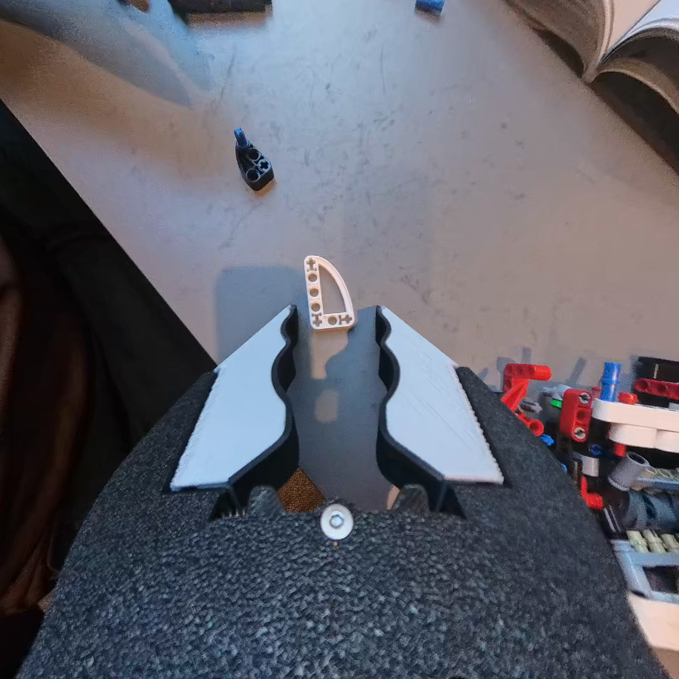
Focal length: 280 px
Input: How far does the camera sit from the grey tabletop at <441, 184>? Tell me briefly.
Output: 16.2 centimeters from the camera.
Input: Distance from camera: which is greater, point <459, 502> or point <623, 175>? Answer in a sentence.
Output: Point <623, 175> is the farther one.
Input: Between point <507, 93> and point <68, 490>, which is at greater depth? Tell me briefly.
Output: Looks like point <68, 490>.
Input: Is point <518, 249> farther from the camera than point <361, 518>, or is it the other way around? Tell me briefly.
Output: Farther: point <518, 249>
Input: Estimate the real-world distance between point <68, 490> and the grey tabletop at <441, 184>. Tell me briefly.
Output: About 32.9 centimeters apart.
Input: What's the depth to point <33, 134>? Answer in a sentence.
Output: The camera is 15.2 centimeters from point <33, 134>.
